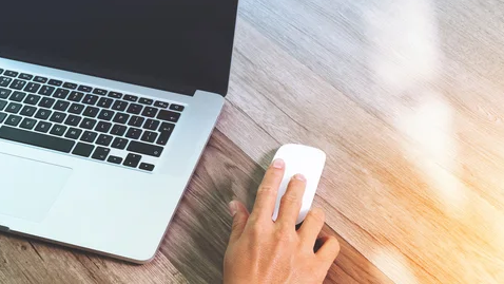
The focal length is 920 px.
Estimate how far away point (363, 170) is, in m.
1.10
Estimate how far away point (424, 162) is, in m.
1.11
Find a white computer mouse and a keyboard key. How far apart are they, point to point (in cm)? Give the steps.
White computer mouse: pixel (304, 167), depth ≈ 108.5 cm
Keyboard key: pixel (35, 138), depth ≈ 109.9 cm
Difference across the image ≈ 32.3 cm
Depth difference = 109.9 − 108.5 = 1.4 cm
Total distance = √(difference across the image² + depth difference²) = √(32.3² + 1.4²) = 32.3 cm
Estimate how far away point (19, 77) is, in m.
1.15
